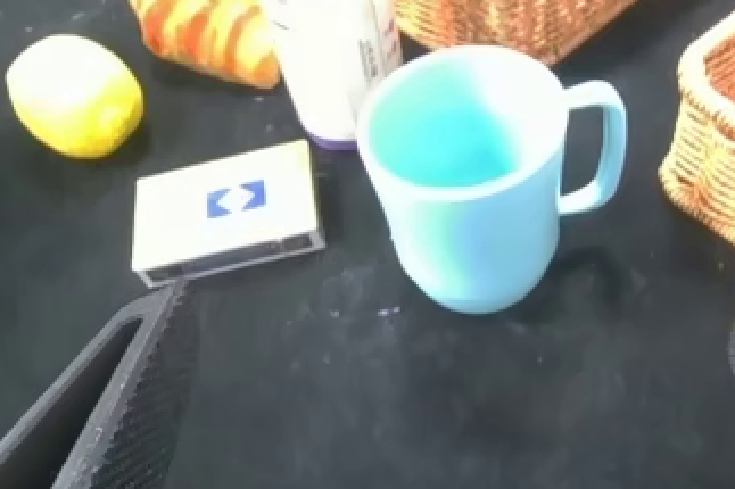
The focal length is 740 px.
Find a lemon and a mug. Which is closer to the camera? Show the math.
Lemon: pixel (73, 87), depth: about 40.5 cm
Mug: pixel (467, 112), depth: about 31.7 cm
Depths: 31.7 < 40.5
Closer: mug
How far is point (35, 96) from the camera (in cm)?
40.6
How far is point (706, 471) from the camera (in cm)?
29.7
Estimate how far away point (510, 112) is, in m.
0.31
